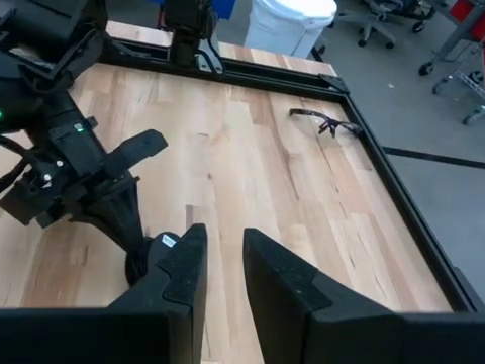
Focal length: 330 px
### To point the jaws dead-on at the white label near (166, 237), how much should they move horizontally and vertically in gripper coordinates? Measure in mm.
left 46mm, then down 139mm

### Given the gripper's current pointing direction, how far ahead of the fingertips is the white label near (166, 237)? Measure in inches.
9.6in

